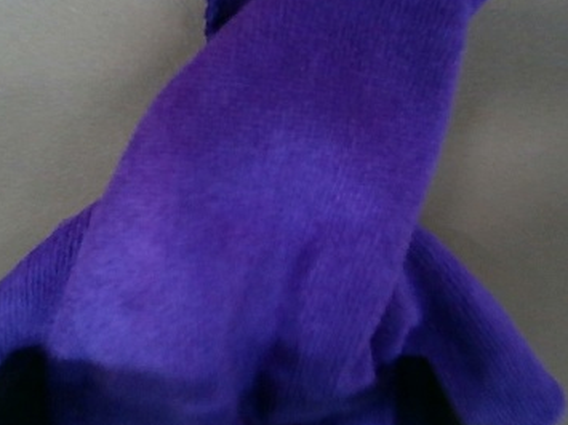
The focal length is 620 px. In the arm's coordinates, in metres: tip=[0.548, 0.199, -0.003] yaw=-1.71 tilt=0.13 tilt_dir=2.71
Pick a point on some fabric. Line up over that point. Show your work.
Fabric: pixel (220, 414)
Where the gripper would land: (225, 369)
Gap right in the picture ≈ 0.002 m
Gap up in the picture ≈ 0.013 m (measured in the arm's xy plane; from this camera angle, the point appears below the landing spot)
Picture right, in the arm's axes = (cos(yaw), sin(yaw)) = (cos(-1.71), sin(-1.71)) = (-0.139, -0.990)
Picture up, in the arm's axes = (-sin(yaw), cos(yaw)) = (0.990, -0.139)
Move = gap right * picture right + gap up * picture up = 0.002 * (-0.139, -0.990) + 0.013 * (0.990, -0.139) = (0.013, -0.004) m
Target = tip + move = (0.548, 0.199) + (0.013, -0.004) = (0.561, 0.195) m
Distance to move = sqrt(0.013^2 + (-0.004)^2) = 0.014 m
Lined up to begin with (within 0.02 m)? 0.014 < 0.02, so yes
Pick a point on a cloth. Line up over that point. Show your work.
Cloth: pixel (309, 208)
Where the gripper would land: (225, 369)
Gap right in the picture ≈ 0.020 m
Gap up in the picture ≈ 0.056 m
Picture right, in the arm's axes = (cos(yaw), sin(yaw)) = (cos(-1.71), sin(-1.71)) = (-0.139, -0.990)
Picture up, in the arm's axes = (-sin(yaw), cos(yaw)) = (0.990, -0.139)
Move = gap right * picture right + gap up * picture up = 0.020 * (-0.139, -0.990) + 0.056 * (0.990, -0.139) = (0.053, -0.028) m
Target = tip + move = (0.548, 0.199) + (0.053, -0.028) = (0.601, 0.171) m
Distance to move = sqrt(0.053^2 + (-0.028)^2) = 0.060 m
Lined up to begin with (within 0.02 m)? 0.060 >= 0.02, so no
